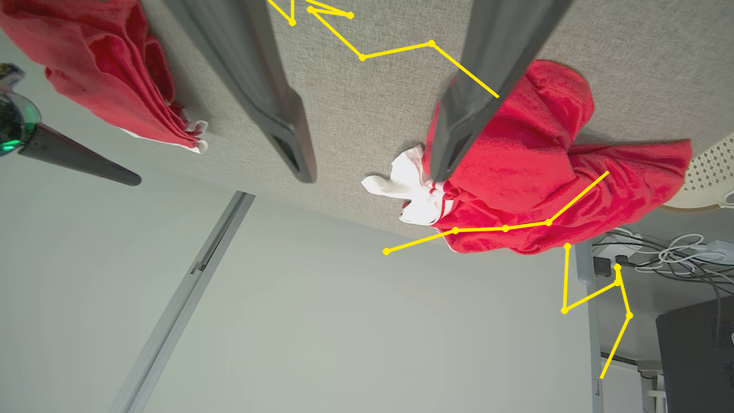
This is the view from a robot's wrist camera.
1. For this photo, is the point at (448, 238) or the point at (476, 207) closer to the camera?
point at (476, 207)
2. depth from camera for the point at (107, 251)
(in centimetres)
73.6
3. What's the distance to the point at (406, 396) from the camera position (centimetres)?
62.5
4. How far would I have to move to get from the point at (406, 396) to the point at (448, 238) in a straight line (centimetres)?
45.8
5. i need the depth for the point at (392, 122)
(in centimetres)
25.4
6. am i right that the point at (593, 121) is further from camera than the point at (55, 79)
no
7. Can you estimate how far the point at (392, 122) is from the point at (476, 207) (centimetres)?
12.6
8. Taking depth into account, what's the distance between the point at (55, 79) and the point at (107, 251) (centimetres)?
67.3
